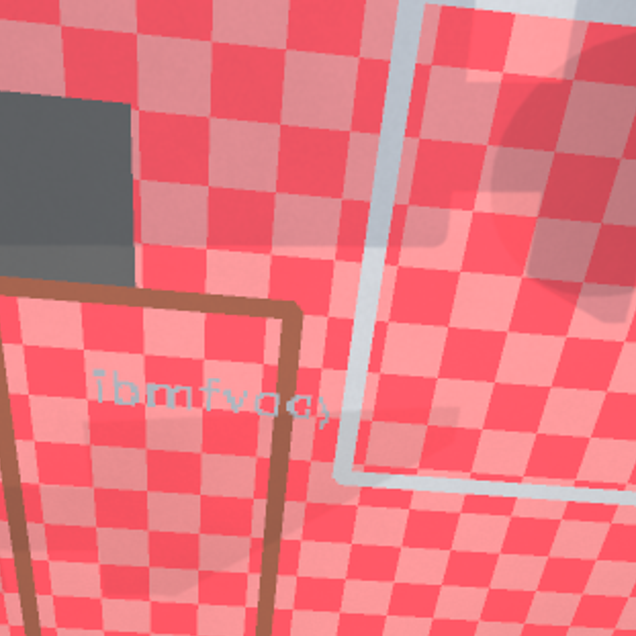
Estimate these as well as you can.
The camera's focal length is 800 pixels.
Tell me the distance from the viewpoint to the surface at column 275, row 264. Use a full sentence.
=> From where the picture was taken, the surface at column 275, row 264 is about 0.124 m away.
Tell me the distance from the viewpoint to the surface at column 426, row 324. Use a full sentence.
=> From where the picture was taken, the surface at column 426, row 324 is about 0.129 m away.
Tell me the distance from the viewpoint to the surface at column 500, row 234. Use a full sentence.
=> From where the picture was taken, the surface at column 500, row 234 is about 0.122 m away.
